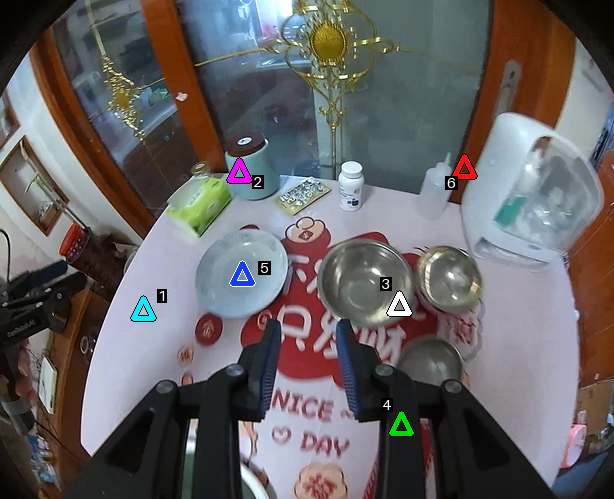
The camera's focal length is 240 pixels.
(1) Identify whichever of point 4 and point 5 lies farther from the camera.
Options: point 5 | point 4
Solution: point 5
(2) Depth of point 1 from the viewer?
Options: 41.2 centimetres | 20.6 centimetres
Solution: 41.2 centimetres
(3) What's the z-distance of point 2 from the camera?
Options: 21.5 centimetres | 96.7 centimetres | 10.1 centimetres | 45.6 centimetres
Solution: 45.6 centimetres
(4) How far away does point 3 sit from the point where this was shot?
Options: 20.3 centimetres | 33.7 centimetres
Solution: 33.7 centimetres
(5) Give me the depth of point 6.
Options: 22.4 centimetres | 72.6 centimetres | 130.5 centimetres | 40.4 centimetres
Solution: 40.4 centimetres
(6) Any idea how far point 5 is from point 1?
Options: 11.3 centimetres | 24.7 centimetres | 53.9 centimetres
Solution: 24.7 centimetres
